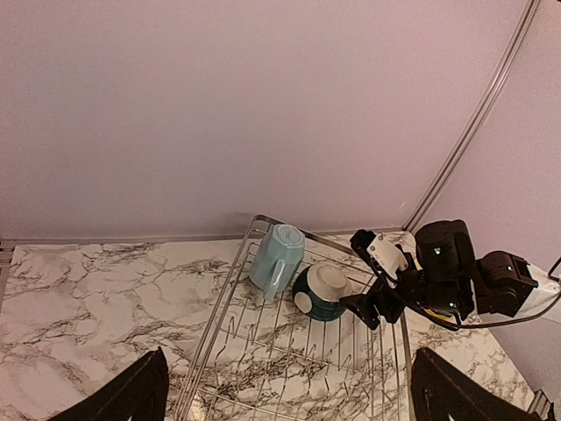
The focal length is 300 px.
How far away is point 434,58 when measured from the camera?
1.839 feet

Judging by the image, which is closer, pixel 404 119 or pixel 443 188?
pixel 404 119

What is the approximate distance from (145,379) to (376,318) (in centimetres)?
40.2

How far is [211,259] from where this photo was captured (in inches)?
22.75

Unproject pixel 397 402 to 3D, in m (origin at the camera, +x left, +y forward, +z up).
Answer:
(-0.203, 0.441, -0.339)

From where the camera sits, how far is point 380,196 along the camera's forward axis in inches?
32.41

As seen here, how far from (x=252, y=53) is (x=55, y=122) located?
33.2 cm

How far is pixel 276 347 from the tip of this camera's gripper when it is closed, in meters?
0.41

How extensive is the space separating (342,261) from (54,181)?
0.65m

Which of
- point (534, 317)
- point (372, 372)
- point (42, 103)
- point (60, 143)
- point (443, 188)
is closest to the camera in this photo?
point (534, 317)

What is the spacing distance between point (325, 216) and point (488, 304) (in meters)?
0.51

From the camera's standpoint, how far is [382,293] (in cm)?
40.5

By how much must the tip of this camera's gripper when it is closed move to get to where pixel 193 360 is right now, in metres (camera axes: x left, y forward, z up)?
(0.142, 0.305, -0.165)

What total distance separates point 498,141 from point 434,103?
0.27 meters

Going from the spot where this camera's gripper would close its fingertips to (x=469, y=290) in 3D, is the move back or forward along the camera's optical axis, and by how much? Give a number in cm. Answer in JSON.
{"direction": "forward", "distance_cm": 23.9}

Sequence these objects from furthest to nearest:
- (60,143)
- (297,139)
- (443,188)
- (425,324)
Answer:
1. (443,188)
2. (425,324)
3. (297,139)
4. (60,143)

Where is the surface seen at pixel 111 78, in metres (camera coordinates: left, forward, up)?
(0.257, 0.352, 0.203)

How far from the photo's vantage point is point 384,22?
1.507ft

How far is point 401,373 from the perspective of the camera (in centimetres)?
49.8

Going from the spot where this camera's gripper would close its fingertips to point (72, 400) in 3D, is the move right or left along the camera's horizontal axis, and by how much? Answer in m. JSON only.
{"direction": "left", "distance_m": 0.288}

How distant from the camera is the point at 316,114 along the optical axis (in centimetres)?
55.2

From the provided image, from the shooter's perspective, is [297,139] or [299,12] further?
[297,139]

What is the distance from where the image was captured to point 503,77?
25.92 inches

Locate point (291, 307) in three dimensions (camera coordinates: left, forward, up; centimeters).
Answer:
(-1.0, 55.1, -17.5)

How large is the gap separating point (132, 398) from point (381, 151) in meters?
0.72

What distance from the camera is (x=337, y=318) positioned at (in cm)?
56.5

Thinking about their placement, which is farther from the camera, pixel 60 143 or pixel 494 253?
pixel 60 143
